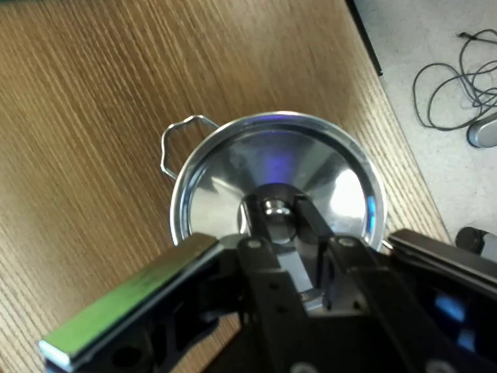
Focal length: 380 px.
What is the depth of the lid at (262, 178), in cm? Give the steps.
True span ≈ 9.8 cm
Edges: (178, 176), (380, 181)
Span in pixels = √((380 - 178)² + (181 - 176)²) = 202 px
Distance = focal length · true span / span in pixels = 380 · 9.8 / 202 = 18.4 cm
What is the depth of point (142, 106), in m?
0.22
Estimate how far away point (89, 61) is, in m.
0.22
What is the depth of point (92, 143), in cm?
22.3
